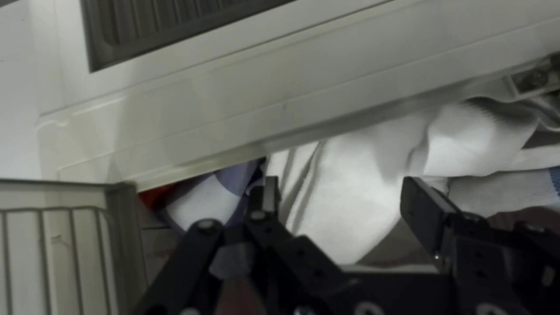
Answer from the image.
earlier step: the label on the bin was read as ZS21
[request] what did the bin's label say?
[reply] it said ZS21
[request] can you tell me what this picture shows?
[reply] a close-up from a robot's wrist camera, with black gripper parts at the bottom and crumpled white and coloured cloth lying beneath a pale plastic frame or edge.
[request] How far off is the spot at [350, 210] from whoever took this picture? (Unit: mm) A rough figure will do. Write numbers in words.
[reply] One hundred eighty-nine millimetres
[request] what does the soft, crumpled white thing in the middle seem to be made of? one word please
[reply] fabric
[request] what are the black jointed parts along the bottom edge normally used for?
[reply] gripping and picking things up
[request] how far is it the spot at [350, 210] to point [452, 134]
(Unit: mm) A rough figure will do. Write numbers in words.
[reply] Seventy millimetres
